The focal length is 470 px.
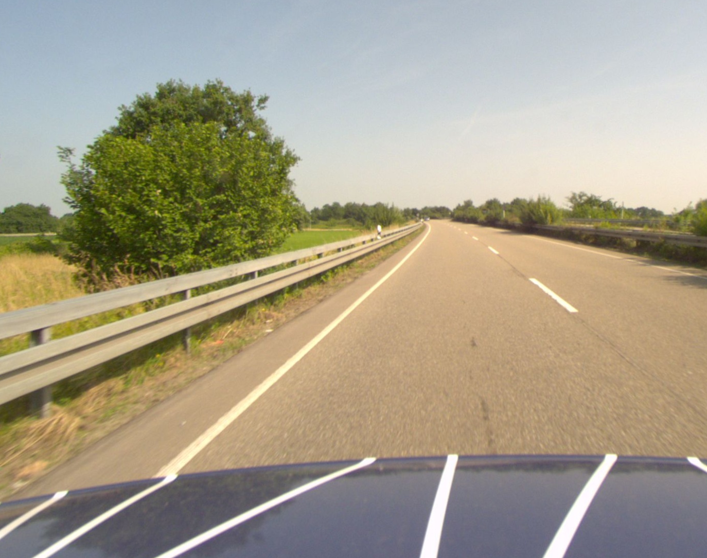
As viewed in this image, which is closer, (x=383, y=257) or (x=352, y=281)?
(x=352, y=281)

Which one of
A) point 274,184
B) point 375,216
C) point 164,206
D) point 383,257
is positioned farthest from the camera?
point 375,216

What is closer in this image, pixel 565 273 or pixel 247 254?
pixel 247 254

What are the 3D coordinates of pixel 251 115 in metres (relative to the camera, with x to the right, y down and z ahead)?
(-8.32, -14.06, 41.43)

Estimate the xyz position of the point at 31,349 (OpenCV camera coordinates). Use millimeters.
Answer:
(-2349, 493, 4267)

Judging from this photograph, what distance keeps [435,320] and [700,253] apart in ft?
32.4

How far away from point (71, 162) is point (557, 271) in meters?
12.0

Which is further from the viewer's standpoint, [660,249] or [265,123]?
[265,123]

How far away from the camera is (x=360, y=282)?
12.8 m

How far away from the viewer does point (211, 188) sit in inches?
425

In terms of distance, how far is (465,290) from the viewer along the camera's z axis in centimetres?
1026

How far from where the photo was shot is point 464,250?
21.9m

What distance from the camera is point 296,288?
366 inches

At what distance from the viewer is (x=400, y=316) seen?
822cm

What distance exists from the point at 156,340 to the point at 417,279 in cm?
833

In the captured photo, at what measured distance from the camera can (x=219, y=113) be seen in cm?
4123

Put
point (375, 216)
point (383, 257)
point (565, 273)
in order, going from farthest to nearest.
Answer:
point (375, 216)
point (383, 257)
point (565, 273)

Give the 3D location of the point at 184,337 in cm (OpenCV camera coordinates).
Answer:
(-175, 60, 577)

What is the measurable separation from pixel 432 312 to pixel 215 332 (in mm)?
3409

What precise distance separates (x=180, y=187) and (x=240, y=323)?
227 inches

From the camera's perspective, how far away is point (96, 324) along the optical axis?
4887mm

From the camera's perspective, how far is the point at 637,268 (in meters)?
12.0

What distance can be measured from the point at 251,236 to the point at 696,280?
1066 cm
